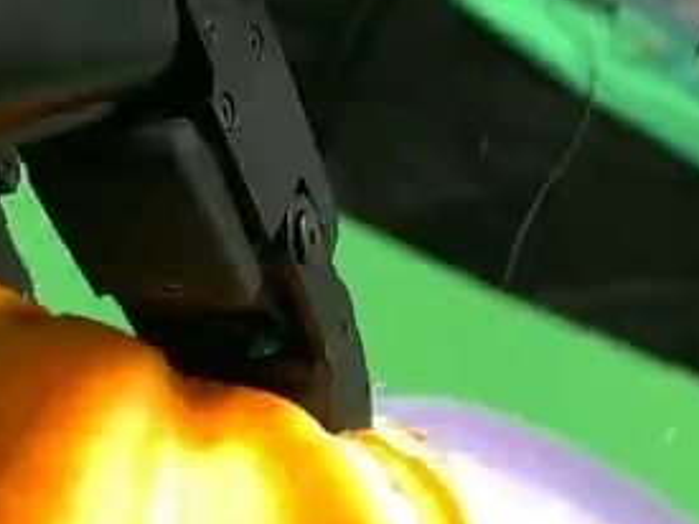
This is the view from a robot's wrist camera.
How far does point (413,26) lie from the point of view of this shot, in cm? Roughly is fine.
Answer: 93 centimetres
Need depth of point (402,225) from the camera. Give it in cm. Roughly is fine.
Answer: 101 centimetres
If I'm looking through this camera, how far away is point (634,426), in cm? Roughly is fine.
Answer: 49 centimetres
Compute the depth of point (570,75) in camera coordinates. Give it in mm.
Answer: 943 millimetres
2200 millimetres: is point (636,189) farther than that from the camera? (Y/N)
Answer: N
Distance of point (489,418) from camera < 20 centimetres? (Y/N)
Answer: N
